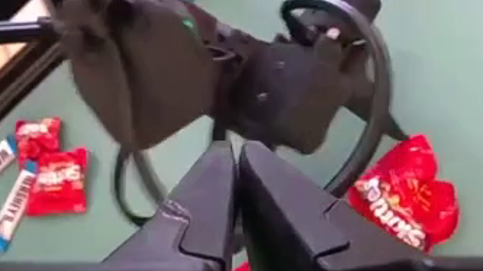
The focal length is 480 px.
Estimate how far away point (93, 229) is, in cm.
44.9
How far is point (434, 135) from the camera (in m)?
0.346
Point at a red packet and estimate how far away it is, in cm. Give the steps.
Location: (58, 192)
Opposite edges: (57, 152), (57, 213)
Span in the image = 213 - 152 = 61 px
Physical span ≈ 6.3 cm
Depth = focal length · physical span / span in the image = 480 · 6.3 / 61 = 49.6 cm
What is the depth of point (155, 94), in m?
0.209
